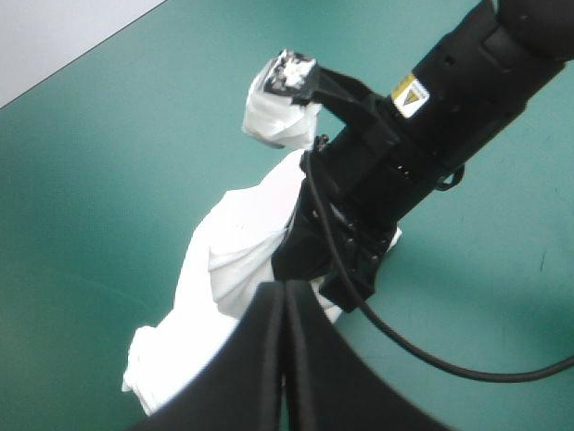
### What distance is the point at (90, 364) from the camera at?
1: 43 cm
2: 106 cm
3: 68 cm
1

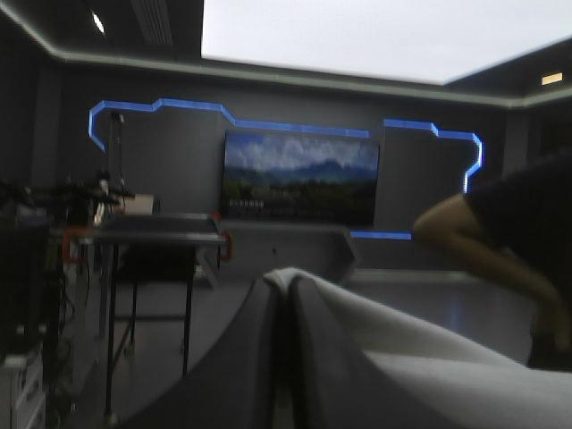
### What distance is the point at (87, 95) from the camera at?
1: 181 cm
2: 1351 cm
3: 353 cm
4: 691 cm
3

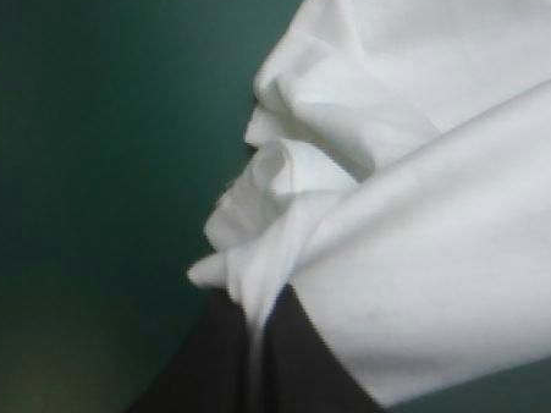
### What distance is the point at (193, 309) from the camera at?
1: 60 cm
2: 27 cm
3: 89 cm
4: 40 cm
2

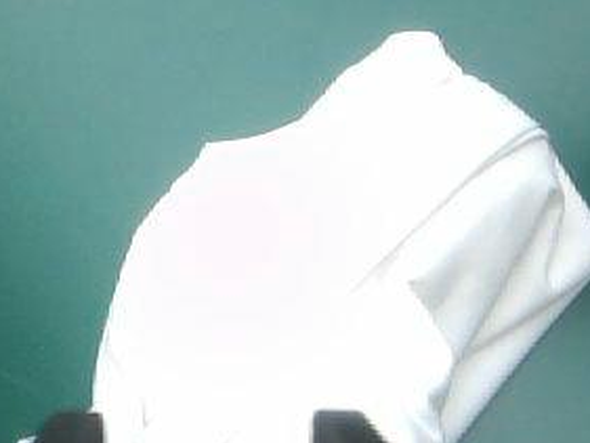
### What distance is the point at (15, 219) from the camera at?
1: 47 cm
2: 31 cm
1

